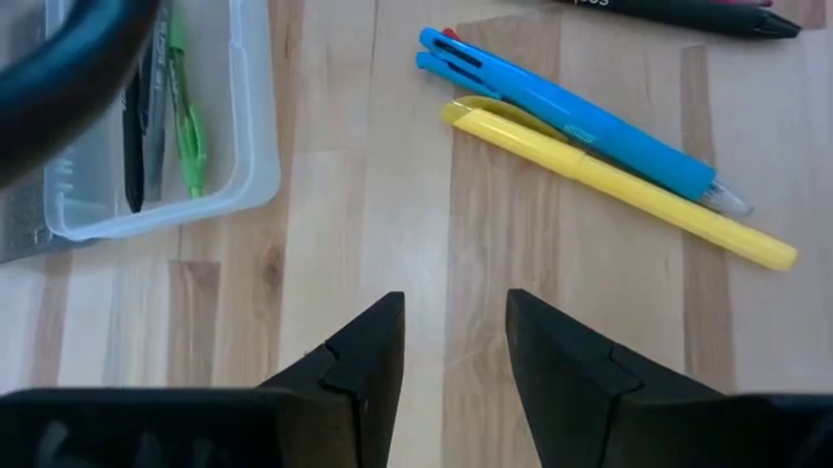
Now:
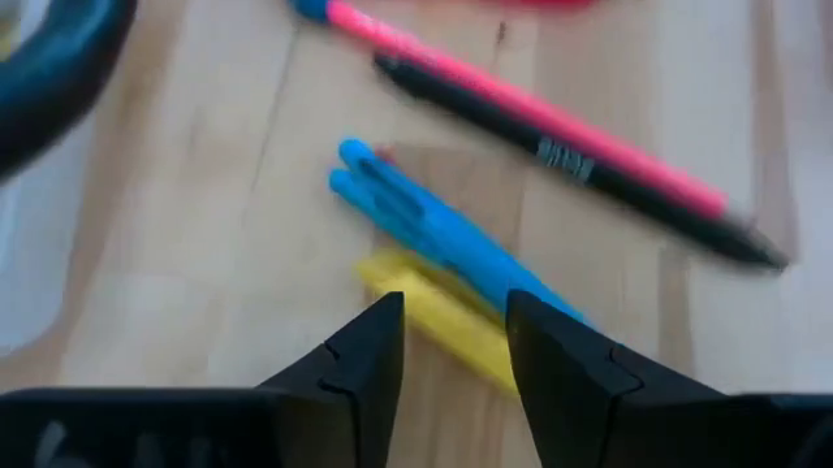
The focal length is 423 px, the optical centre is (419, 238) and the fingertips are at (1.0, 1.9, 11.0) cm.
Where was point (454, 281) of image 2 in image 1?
[513, 110]
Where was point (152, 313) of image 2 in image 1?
[327, 173]
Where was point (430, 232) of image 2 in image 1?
[488, 79]
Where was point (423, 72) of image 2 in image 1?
out of view
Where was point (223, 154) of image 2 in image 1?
[348, 63]
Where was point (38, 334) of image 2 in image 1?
[270, 197]
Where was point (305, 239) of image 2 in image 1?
[408, 105]
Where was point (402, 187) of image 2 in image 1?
[465, 52]
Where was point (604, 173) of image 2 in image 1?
out of view
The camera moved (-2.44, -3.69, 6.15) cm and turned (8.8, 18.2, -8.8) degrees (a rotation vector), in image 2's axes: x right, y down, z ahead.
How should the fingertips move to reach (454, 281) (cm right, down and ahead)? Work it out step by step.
In image 1: (513, 110)
Lens distortion: small
Corrected for the turn = (513, 110) rotated by (-8.8, -18.2, 8.8) degrees = (389, 186)
Shift in y = 186 − 281 = -95 px
Pixels from centre = 186 − 238 = -52 px
Depth = (focal length × move down − pixels from centre × move ahead) ÷ shift = (423 × (-3.69) − (-52) × 6.15) ÷ (-95) = (-1560.87 − (-319.8)) ÷ (-95) = -1241.07 ÷ (-95) = 13.1 cm
Right of the camera = (x − centre x) × depth ÷ focal length = (454 − 419) × 13.1 ÷ 423 = 1.1 cm
Down from the camera = (y − centre y) × depth ÷ focal length = (281 − 238) × 13.1 ÷ 423 = 1.3 cm
Offset = (right, down, depth) − fingertips = (1.1, 1.3, 13.1) − (1.0, 1.9, 11.0) = (0.1, -0.6, 2.1) cm
Between the fingers? no
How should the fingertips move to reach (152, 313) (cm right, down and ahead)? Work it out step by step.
In image 1: (327, 173)
Lens distortion: small
Corrected for the turn = (327, 173) rotated by (-8.8, -18.2, 8.8) degrees = (181, 209)
Shift in y = 209 − 313 = -104 px
Pixels from centre = 209 − 238 = -29 px
Depth = (focal length × move down − pixels from centre × move ahead) ÷ shift = (423 × (-3.69) − (-29) × 6.15) ÷ (-104) = (-1560.87 − (-178.35)) ÷ (-104) = -1382.52 ÷ (-104) = 13.3 cm
Right of the camera = (x − centre x) × depth ÷ focal length = (152 − 419) × 13.3 ÷ 423 = -8.4 cm
Down from the camera = (y − centre y) × depth ÷ focal length = (313 − 238) × 13.3 ÷ 423 = 2.4 cm
Offset = (right, down, depth) − fingertips = (-8.4, 2.4, 13.3) − (1.0, 1.9, 11.0) = (-9.4, 0.5, 2.3) cm
Between the fingers? no
